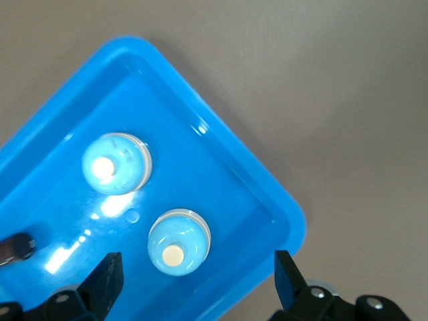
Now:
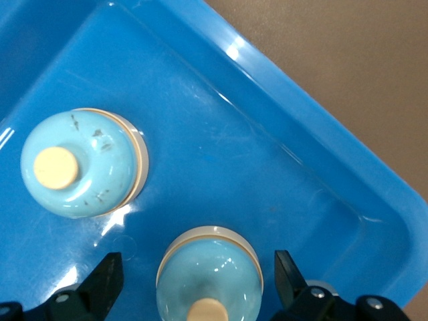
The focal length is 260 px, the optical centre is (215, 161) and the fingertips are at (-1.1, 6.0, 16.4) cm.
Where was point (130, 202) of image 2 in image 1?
[138, 189]
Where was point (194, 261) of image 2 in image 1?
[171, 226]
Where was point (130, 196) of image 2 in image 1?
[139, 186]
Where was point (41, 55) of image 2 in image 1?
[96, 99]
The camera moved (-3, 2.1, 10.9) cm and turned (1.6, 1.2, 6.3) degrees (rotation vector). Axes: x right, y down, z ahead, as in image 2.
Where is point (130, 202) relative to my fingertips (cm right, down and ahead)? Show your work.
In image 1: (138, 189)
Lens distortion: small
Without the rotation = (138, 189) rotated by (-1.6, -1.2, -6.3) degrees = (136, 205)
Parallax in x = 136 − 130 = 6 px, too small to triangulate
Estimated depth ≈ 15.5 cm
Right of the camera = (x − centre x) × depth ÷ focal length = (130 − 215) × 15.5 ÷ 260 = -5.1 cm
Down from the camera = (y − centre y) × depth ÷ focal length = (202 − 161) × 15.5 ÷ 260 = 2.4 cm
Offset = (right, down, depth) − fingertips = (-5.1, 2.4, 15.5) − (-1.1, 6.0, 16.4) = (-4.0, -3.6, -0.9) cm
Between the fingers? no
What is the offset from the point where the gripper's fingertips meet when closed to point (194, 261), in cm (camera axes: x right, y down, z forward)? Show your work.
In image 1: (171, 226)
Lens distortion: small
Without the rotation = (171, 226) rotated by (-1.6, -1.2, -6.3) degrees = (173, 239)
Parallax in y = 239 − 261 = -22 px
Pixels from centre = 239 − 161 = 78 px
Depth = (focal length × move down − pixels from centre × move ahead) ÷ parallax = (260 × 2.1 − 78 × 10.9) ÷ (-22) = (546 − 850.2) ÷ (-22) = -304.2 ÷ (-22) = 13.8 cm
Right of the camera = (x − centre x) × depth ÷ focal length = (194 − 215) × 13.8 ÷ 260 = -1.1 cm
Down from the camera = (y − centre y) × depth ÷ focal length = (261 − 161) × 13.8 ÷ 260 = 5.3 cm
Offset = (right, down, depth) − fingertips = (-1.1, 5.3, 13.8) − (-1.1, 6.0, 16.4) = (0.0, -0.7, -2.6) cm
Between the fingers? yes
